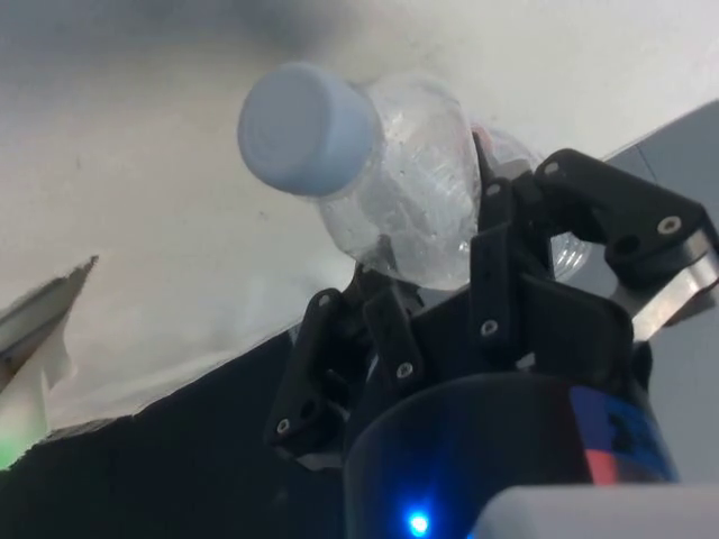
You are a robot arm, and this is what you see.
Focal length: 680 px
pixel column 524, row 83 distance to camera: 40.7 centimetres
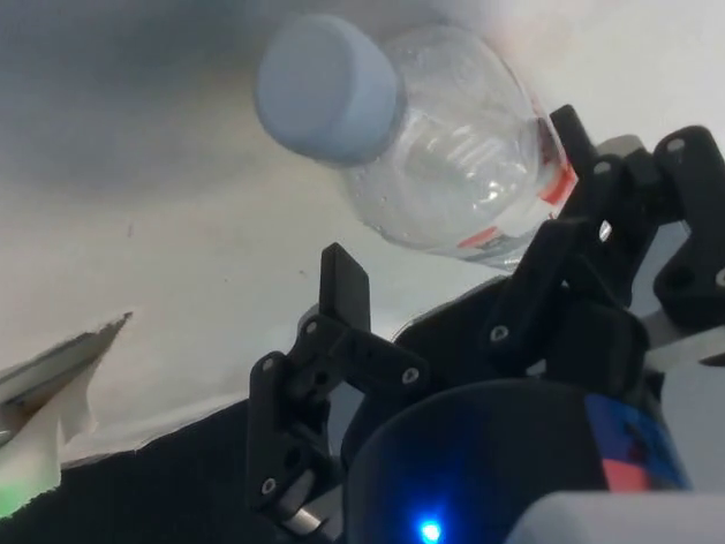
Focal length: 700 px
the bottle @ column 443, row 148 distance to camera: 19.2 centimetres
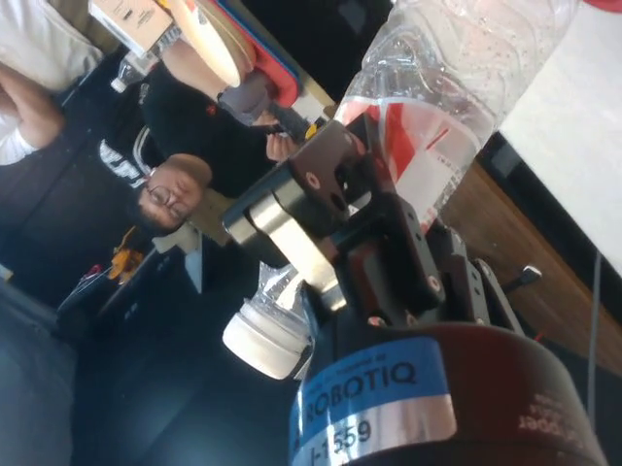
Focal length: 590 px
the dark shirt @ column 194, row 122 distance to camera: 179.9 centimetres
